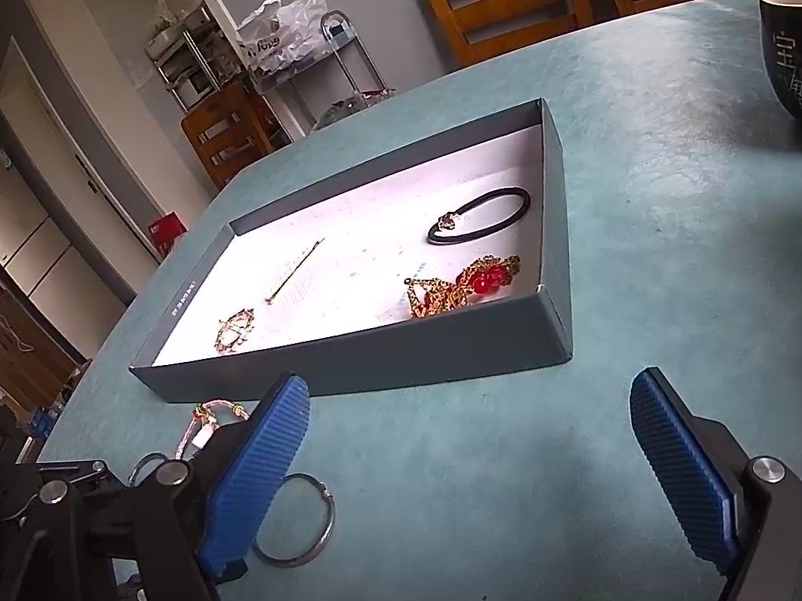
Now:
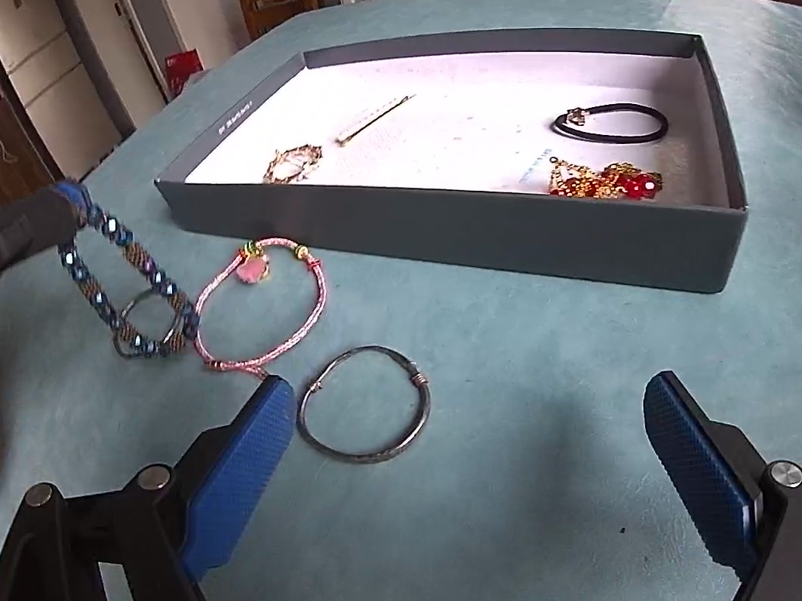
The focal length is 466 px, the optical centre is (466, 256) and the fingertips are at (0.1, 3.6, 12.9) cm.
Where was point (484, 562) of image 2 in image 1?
out of view
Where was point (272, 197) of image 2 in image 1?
[215, 368]
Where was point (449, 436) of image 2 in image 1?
[350, 536]
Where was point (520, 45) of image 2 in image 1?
[399, 165]
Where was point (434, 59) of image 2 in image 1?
[334, 200]
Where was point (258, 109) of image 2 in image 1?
[202, 285]
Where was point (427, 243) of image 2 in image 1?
[328, 380]
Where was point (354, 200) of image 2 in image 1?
[271, 359]
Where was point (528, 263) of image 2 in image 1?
[398, 381]
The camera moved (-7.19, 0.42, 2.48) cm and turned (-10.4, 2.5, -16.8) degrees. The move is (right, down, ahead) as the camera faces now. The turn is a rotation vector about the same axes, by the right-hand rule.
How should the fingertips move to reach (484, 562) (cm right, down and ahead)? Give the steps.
In image 1: out of view, so can't triangulate
Depth ≈ 11.0 cm
Right of the camera ≈ 0.5 cm
Down from the camera ≈ 8.6 cm
From the fingertips = (right, down, depth) - fingertips = (0.5, 8.6, 11.0) - (0.1, 3.6, 12.9) = (0.4, 5.0, -1.9) cm
Between the fingers? no
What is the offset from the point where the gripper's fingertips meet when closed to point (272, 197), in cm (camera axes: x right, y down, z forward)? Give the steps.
In image 1: (215, 368)
Lens distortion: too large to triangulate
Depth ≈ 19.6 cm
Right of the camera ≈ -8.7 cm
Down from the camera ≈ -2.6 cm
From the fingertips = (right, down, depth) - fingertips = (-8.7, -2.6, 19.6) - (0.1, 3.6, 12.9) = (-8.8, -6.2, 6.7) cm
Between the fingers? no
